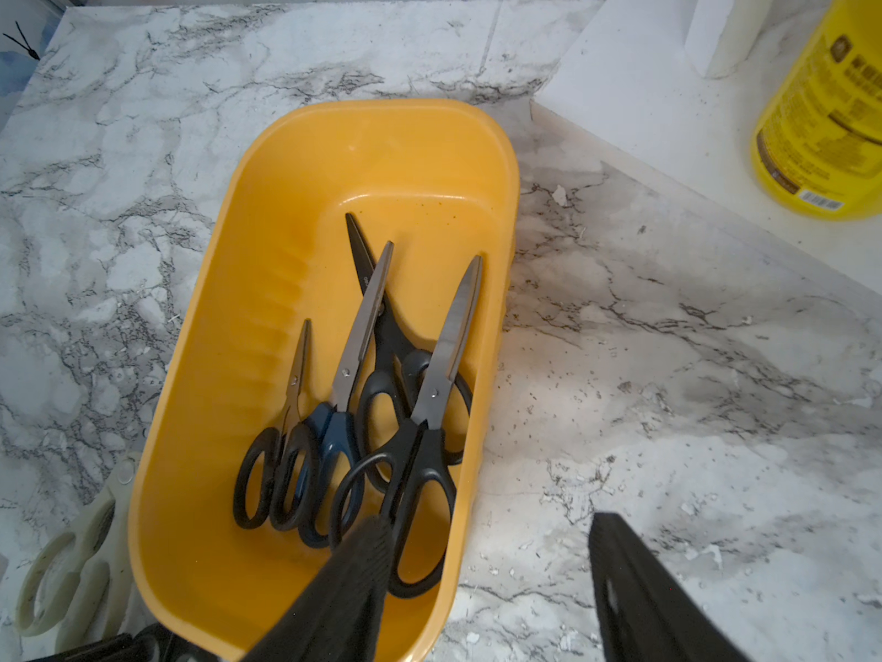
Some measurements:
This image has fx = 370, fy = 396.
The yellow-orange plastic storage box at (246, 321) is the target; the vertical direction the yellow plastic bottle at (876, 115) needs to travel in the image is down.
On the horizontal axis of the image, the yellow plastic bottle at (876, 115) is positioned relative to the gripper on the right.
Horizontal direction the yellow-orange plastic storage box at (246, 321) must be moved in the image to align with the gripper: right.
In terms of distance from the viewer, the yellow-orange plastic storage box at (246, 321) is, compared with the yellow plastic bottle at (876, 115), farther.
